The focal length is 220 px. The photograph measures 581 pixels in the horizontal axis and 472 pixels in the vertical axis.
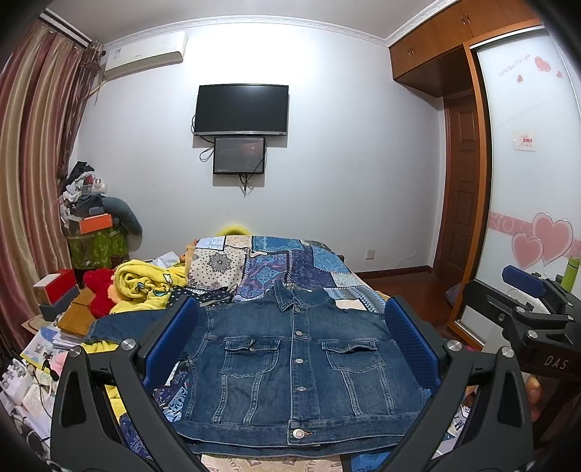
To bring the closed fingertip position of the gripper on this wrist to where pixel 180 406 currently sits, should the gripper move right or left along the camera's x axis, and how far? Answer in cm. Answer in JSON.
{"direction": "left", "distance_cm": 20.7}

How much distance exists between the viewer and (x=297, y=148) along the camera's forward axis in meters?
1.717

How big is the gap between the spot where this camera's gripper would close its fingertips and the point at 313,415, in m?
0.259

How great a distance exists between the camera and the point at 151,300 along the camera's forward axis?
0.579m

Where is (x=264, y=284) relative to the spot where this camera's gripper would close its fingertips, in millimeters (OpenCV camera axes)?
(-99, 154, 687)

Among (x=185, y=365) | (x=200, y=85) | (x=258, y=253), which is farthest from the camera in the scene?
(x=200, y=85)

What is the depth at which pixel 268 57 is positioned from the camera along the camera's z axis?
1465 millimetres

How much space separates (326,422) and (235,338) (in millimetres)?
321

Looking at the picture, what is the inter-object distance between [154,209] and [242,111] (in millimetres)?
1071

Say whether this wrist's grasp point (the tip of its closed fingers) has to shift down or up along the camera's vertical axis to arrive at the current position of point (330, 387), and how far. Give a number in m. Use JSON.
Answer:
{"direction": "down", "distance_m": 0.226}

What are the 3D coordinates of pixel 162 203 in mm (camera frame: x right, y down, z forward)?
(-1070, -253, 1617)

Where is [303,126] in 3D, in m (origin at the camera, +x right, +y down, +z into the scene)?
(0.098, -0.872, 1.678)

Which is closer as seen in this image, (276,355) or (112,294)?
(276,355)

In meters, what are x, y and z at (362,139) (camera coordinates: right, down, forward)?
(0.628, -0.831, 1.789)

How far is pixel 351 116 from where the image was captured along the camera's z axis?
171.8 cm

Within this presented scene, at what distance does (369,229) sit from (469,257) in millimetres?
1041

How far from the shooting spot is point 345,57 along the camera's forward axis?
1560 millimetres

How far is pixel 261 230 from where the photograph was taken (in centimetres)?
183.9

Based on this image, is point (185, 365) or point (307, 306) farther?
point (307, 306)

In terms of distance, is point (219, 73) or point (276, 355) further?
point (219, 73)

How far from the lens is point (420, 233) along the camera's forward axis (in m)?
2.152

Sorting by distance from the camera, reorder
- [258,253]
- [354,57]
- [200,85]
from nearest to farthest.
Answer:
[258,253] → [200,85] → [354,57]

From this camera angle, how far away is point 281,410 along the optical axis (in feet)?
0.862

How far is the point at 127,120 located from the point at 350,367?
2.225 meters

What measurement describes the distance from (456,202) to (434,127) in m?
0.857

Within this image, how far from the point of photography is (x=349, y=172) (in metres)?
1.845

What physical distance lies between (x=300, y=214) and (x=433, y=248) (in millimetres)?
1625
